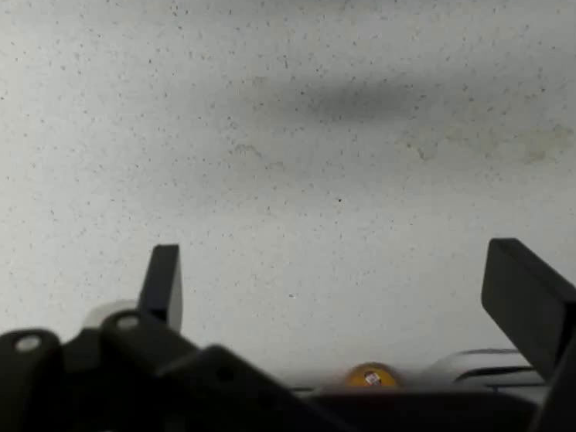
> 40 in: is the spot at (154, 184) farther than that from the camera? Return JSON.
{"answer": false}
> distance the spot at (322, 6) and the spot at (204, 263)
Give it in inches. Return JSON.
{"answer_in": 10.3}
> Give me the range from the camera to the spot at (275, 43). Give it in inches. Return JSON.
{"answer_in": 15.9}
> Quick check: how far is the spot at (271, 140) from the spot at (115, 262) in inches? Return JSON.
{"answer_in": 7.9}
